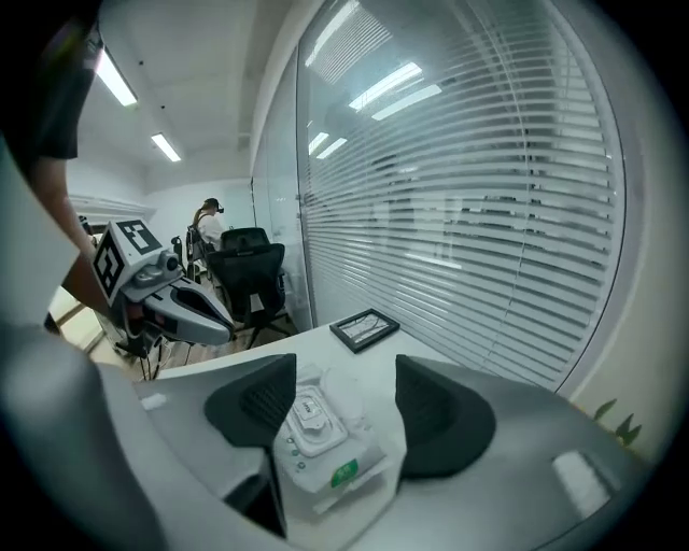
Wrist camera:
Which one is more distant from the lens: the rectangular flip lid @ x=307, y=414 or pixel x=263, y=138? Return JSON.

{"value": "pixel x=263, y=138"}

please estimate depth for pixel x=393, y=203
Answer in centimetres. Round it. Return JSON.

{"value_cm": 41}

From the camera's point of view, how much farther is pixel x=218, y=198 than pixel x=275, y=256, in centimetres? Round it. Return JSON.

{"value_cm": 239}

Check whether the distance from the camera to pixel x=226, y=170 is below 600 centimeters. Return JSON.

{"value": true}

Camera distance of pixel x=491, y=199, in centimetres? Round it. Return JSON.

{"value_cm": 23}

